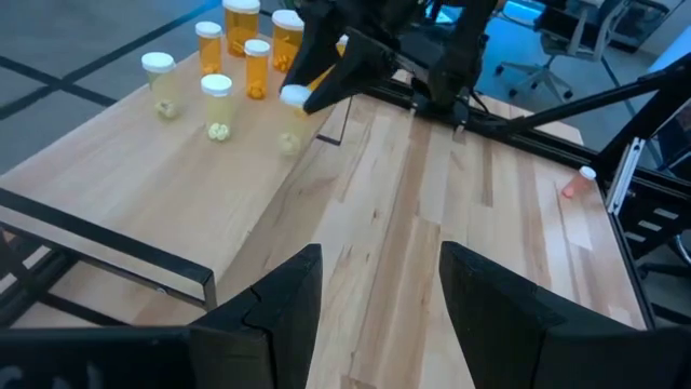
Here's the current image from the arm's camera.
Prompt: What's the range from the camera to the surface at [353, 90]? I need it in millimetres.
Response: 312 millimetres

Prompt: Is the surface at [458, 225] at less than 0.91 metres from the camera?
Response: Yes

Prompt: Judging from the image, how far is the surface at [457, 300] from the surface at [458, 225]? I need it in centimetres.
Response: 48.6 centimetres

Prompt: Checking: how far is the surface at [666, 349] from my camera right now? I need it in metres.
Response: 0.038 metres

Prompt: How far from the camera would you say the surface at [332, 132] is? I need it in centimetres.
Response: 64.5 centimetres

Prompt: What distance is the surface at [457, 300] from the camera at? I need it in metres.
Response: 0.092 metres

